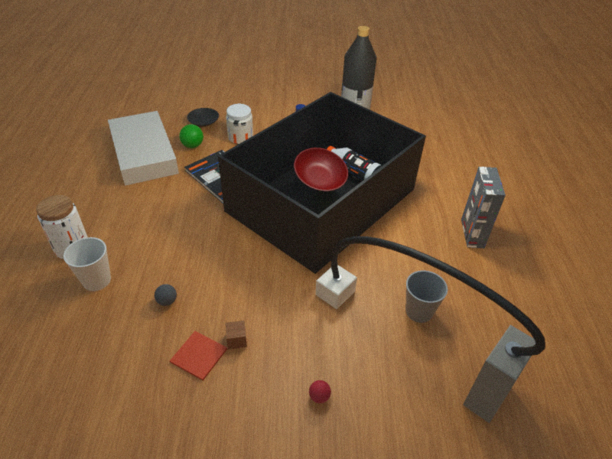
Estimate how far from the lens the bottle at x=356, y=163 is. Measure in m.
approximately 1.32 metres
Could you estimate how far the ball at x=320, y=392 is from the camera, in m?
approximately 0.88 metres
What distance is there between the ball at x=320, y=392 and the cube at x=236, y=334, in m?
approximately 0.20 metres
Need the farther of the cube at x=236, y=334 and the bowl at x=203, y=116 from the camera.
the bowl
